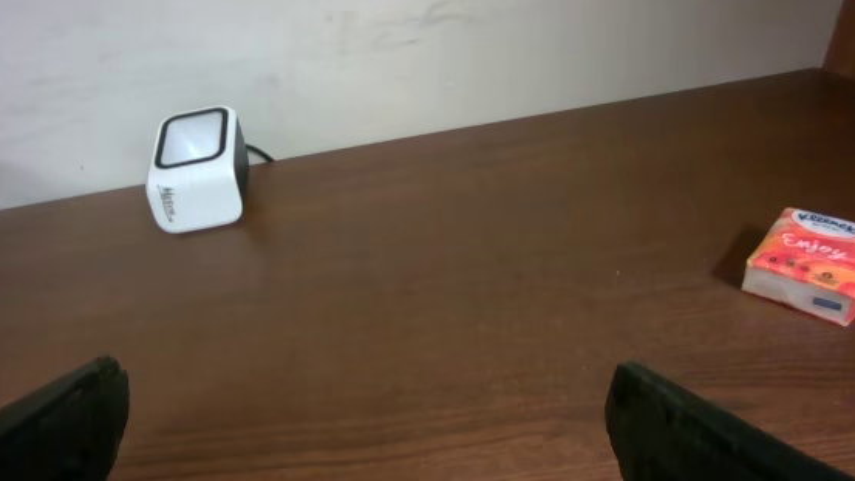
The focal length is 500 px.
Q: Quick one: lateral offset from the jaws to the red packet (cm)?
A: 25.6 cm right
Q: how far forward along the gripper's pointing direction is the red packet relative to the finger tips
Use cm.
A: 17.7 cm
